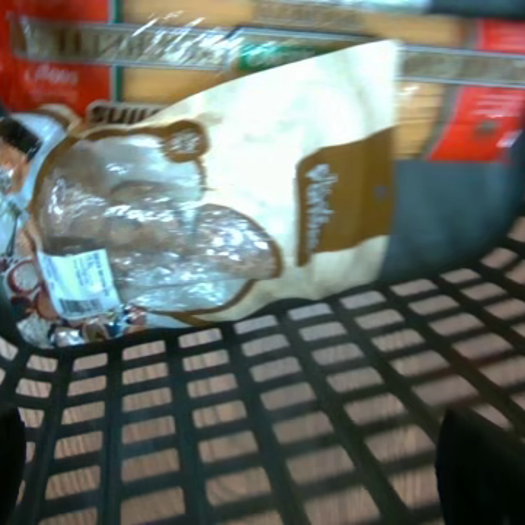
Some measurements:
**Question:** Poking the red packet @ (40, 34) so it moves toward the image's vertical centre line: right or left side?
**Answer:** Left

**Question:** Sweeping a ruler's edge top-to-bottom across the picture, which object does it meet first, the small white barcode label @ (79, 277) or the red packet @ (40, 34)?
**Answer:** The red packet

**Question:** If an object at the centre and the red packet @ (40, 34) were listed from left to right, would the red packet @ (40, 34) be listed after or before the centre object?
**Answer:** Before

